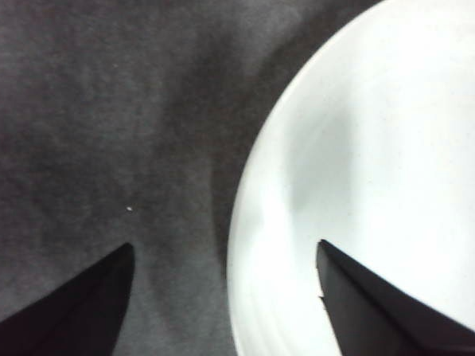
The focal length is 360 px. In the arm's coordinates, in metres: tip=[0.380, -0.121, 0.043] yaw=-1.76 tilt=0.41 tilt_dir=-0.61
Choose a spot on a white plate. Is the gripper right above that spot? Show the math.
White plate: pixel (379, 174)
Spot straight below the gripper: (229, 252)
Offset right in the image ≈ 0.062 m
Offset up in the image ≈ 0.026 m
Image right, in the arm's axes = (cos(yaw), sin(yaw)) = (cos(-1.76), sin(-1.76)) = (-0.188, -0.982)
Image up, in the arm's axes = (-sin(yaw), cos(yaw)) = (0.982, -0.188)
Move = offset right × image right + offset up × image up = 0.062 × (-0.188, -0.982) + 0.026 × (0.982, -0.188) = (0.014, -0.066) m
Goal = tip + move = (0.380, -0.121) + (0.014, -0.066) = (0.394, -0.187) m
Length of the move = √(0.014² + (-0.066)²) = 0.067 m
Lined up (within 0.02 m)? 0.067 ≥ 0.02, so no
